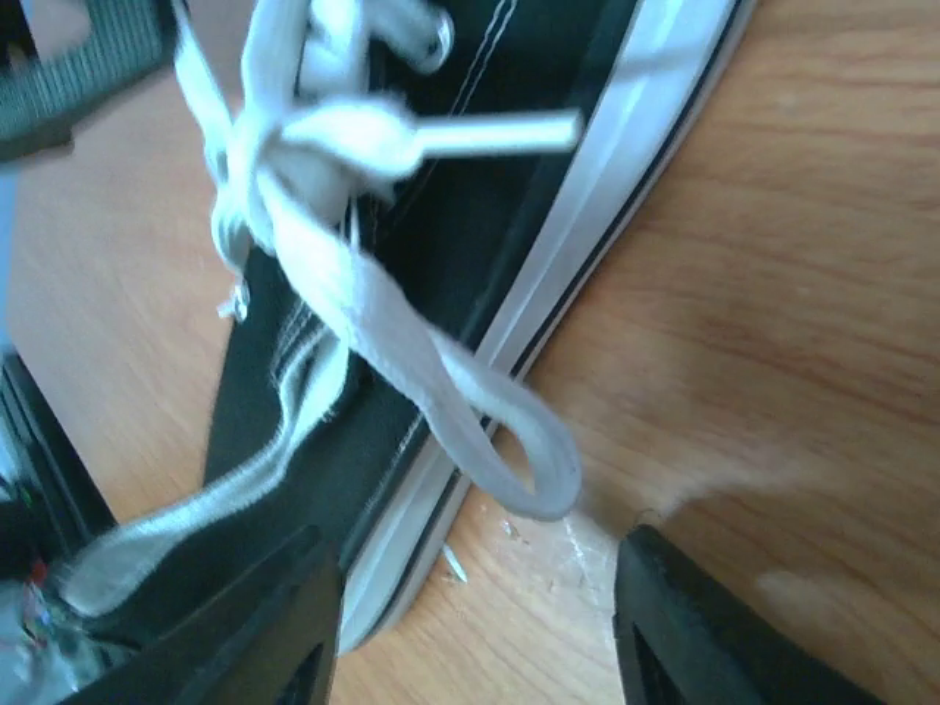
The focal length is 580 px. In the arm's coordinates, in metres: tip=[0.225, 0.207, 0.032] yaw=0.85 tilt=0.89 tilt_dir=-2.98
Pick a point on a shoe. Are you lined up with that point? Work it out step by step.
Shoe: pixel (510, 138)
Spot straight below the gripper: (561, 531)
Offset right in the picture ≈ 0.022 m, after correcting for the viewing angle (in raw pixels, the point is left of the landing spot)
Offset up in the picture ≈ 0.058 m
Picture right, in the arm's axes = (cos(yaw), sin(yaw)) = (cos(0.85), sin(0.85)) = (0.660, 0.751)
Picture up, in the arm's axes = (-sin(yaw), cos(yaw)) = (-0.751, 0.660)
Move = offset right × picture right + offset up × picture up = 0.022 × (0.660, 0.751) + 0.058 × (-0.751, 0.660) = (-0.029, 0.055) m
New position = tip + move = (0.225, 0.207) + (-0.029, 0.055) = (0.196, 0.262) m
Length of the move = √((-0.029)² + 0.055²) = 0.062 m
Lined up (within 0.02 m)? 0.062 ≥ 0.02, so no
